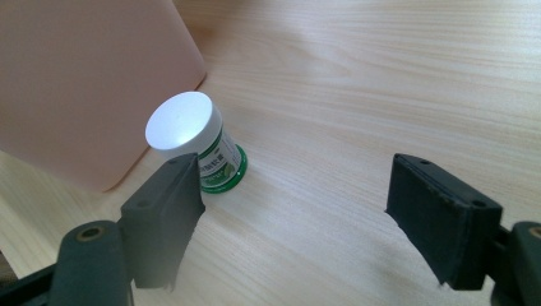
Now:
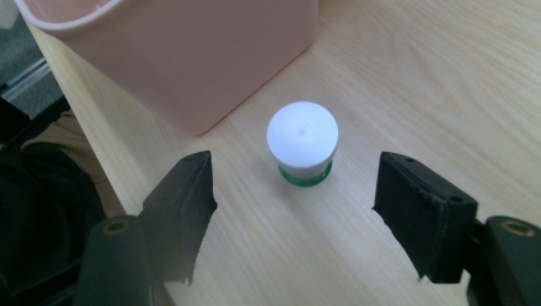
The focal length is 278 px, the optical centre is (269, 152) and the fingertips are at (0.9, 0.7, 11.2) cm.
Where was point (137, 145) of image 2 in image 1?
[49, 226]
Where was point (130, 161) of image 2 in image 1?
[41, 245]
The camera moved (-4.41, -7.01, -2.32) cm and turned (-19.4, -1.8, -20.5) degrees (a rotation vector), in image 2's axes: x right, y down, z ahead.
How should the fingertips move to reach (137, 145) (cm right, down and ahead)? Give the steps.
In image 1: (49, 226)
Lens distortion: small
With the camera's turn undone = (49, 226) rotated by (19.4, 1.8, 20.5) degrees = (64, 52)
Parallax in y = 52 - 145 = -93 px
Pixels from centre = 52 - 152 = -100 px
Depth = (focal length * move down - pixels from centre * move ahead) / parallax = (278 * (-7.01) - (-100) * (-2.32)) / (-93) = (-1948.78 - 232) / (-93) = -2180.78 / (-93) = 23.4 cm
Right of the camera = (x - centre x) * depth / focal length = (137 - 269) * 23.4 / 278 = -11.1 cm
Down from the camera = (y - centre y) * depth / focal length = (145 - 152) * 23.4 / 278 = -0.6 cm
From the fingertips = (right, down, depth) - fingertips = (-11.1, -0.6, 23.4) - (0.9, 0.7, 11.2) = (-12.0, -1.3, 12.2) cm
Between the fingers? no
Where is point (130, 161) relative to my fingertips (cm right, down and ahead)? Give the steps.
In image 1: (41, 245)
Lens distortion: small
With the camera's turn undone = (41, 245) rotated by (19.4, 1.8, 20.5) degrees = (55, 68)
Parallax in y = 68 - 161 = -93 px
Pixels from centre = 68 - 152 = -84 px
Depth = (focal length * move down - pixels from centre * move ahead) / parallax = (278 * (-7.01) - (-84) * (-2.32)) / (-93) = (-1948.78 - 194.88) / (-93) = -2143.66 / (-93) = 23.1 cm
Right of the camera = (x - centre x) * depth / focal length = (130 - 269) * 23.1 / 278 = -11.6 cm
Down from the camera = (y - centre y) * depth / focal length = (161 - 152) * 23.1 / 278 = 0.7 cm
From the fingertips = (right, down, depth) - fingertips = (-11.6, 0.7, 23.1) - (0.9, 0.7, 11.2) = (-12.5, 0.0, 11.9) cm
Between the fingers? no
